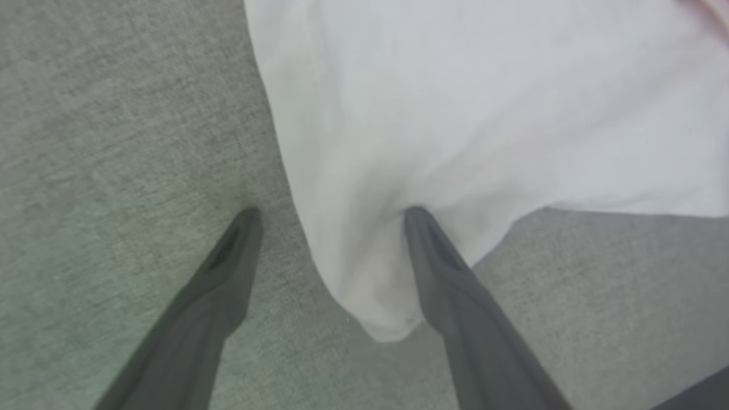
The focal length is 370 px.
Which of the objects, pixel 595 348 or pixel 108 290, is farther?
pixel 595 348

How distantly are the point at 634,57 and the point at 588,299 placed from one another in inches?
2.89

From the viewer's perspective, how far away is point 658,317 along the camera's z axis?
0.411 feet

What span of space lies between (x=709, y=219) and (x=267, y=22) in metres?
0.144

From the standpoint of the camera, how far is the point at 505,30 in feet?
0.305

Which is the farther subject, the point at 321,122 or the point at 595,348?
the point at 595,348

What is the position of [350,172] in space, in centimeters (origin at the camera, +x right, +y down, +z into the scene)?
(-0.4, -0.9, 9.4)

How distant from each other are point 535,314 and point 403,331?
43 millimetres

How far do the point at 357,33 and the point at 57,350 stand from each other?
118 millimetres

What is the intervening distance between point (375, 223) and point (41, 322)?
3.76 inches

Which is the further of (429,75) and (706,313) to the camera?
(706,313)

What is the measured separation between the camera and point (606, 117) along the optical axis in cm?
10.4

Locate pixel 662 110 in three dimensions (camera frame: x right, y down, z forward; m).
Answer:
(0.085, -0.027, 0.105)

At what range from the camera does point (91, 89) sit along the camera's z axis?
3.14 inches

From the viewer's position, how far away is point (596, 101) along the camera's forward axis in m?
0.103

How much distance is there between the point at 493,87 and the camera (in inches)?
3.81

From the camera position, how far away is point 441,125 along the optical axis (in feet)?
0.315

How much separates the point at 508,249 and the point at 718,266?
78mm

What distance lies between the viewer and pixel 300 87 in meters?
0.087

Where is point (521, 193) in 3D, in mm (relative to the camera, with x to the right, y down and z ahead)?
(45, -4, 106)

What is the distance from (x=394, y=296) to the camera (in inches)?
4.26
